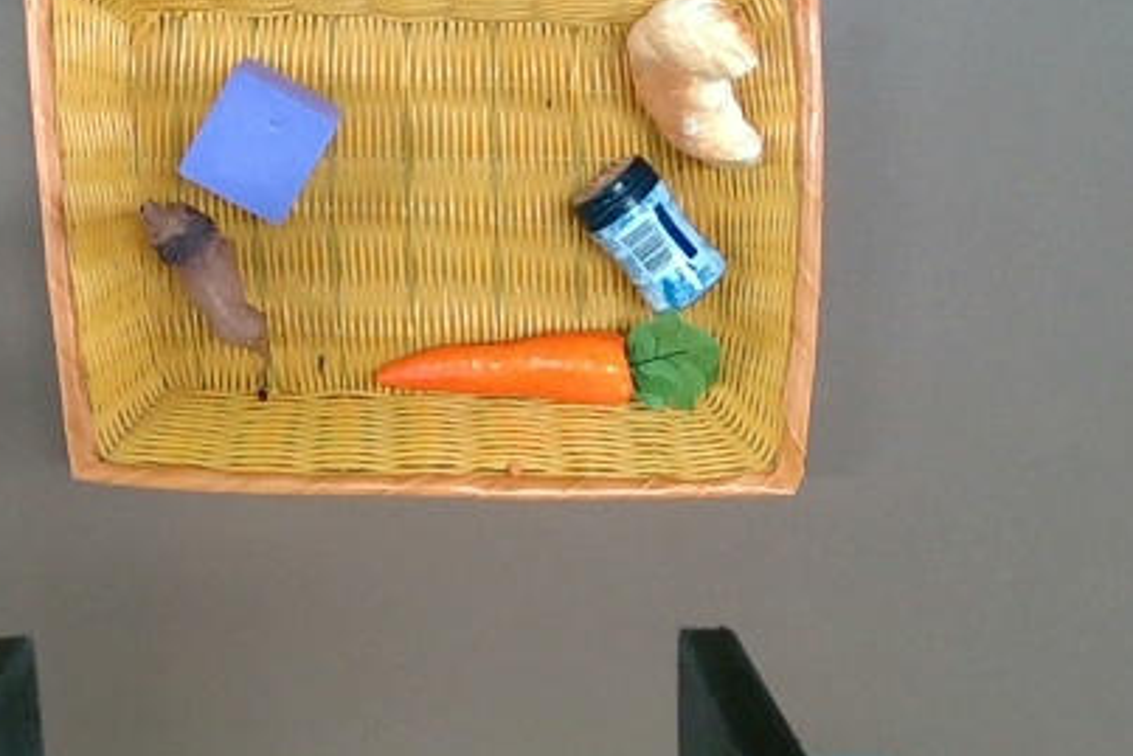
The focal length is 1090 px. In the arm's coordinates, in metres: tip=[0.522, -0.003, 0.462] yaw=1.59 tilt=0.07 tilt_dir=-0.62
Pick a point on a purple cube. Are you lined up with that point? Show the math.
Purple cube: pixel (262, 141)
Where the gripper would land: (438, 221)
Offset right in the picture ≈ -0.086 m
Offset up in the picture ≈ 0.050 m
Picture right, in the arm's axes = (cos(yaw), sin(yaw)) = (cos(1.59), sin(1.59)) = (-0.019, 1.000)
Picture up, in the arm's axes = (-sin(yaw), cos(yaw)) = (-1.000, -0.019)
Move = offset right × picture right + offset up × picture up = -0.086 × (-0.019, 1.000) + 0.050 × (-1.000, -0.019) = (-0.048, -0.087) m
Goal = tip + move = (0.522, -0.003) + (-0.048, -0.087) = (0.474, -0.090) m
Distance to move = √((-0.048)² + (-0.087)²) = 0.099 m
Lined up (within 0.02 m)? 0.099 ≥ 0.02, so no
